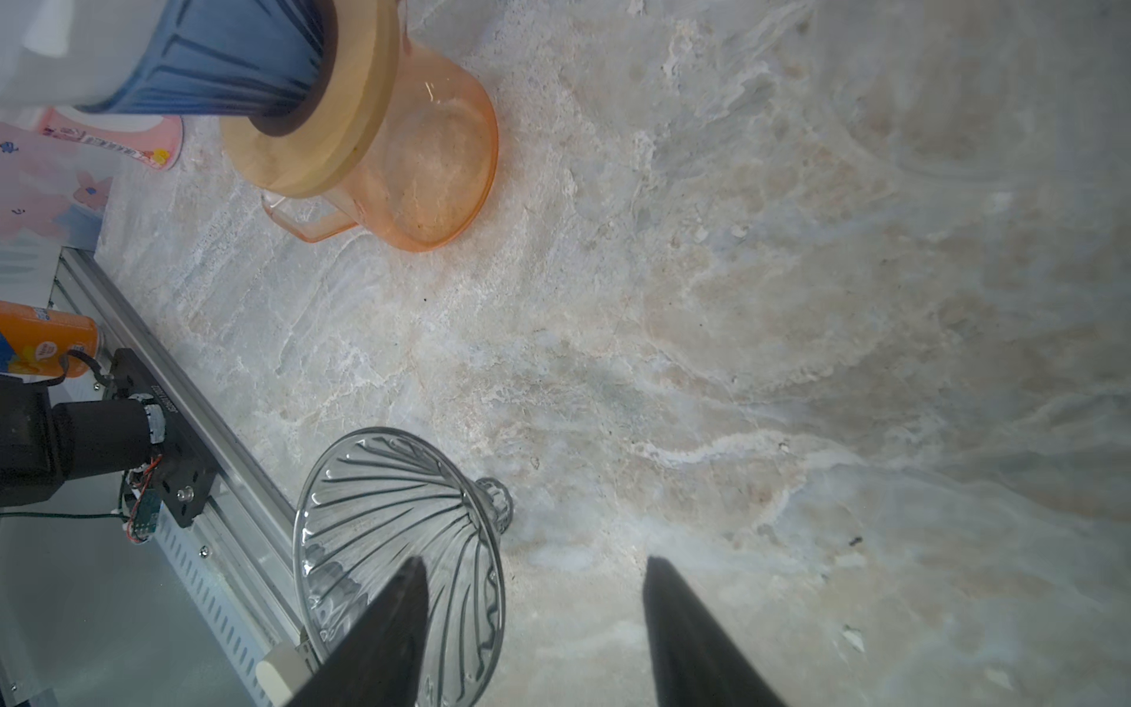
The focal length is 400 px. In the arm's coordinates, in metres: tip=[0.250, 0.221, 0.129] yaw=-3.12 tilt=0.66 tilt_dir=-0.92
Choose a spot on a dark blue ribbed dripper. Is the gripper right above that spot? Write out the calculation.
Dark blue ribbed dripper: at (213, 66)
Going straight down, the gripper lands at: (626, 469)
Error right in the image: about -0.094 m
Error up in the image: about 0.132 m
Image right, in the arm's axes = (cos(yaw), sin(yaw)) = (cos(-3.12), sin(-3.12)) = (-1.000, -0.022)
Image up, in the arm's axes = (-sin(yaw), cos(yaw)) = (0.022, -1.000)
Move = error right * image right + error up * image up = -0.094 * (-1.000, -0.022) + 0.132 * (0.022, -1.000) = (0.097, -0.130) m
Target = tip + move = (0.250, 0.221) + (0.097, -0.130) = (0.347, 0.091) m
Length of the move = sqrt(0.097^2 + (-0.130)^2) = 0.162 m
Lined up (within 0.02 m)? 0.162 >= 0.02, so no
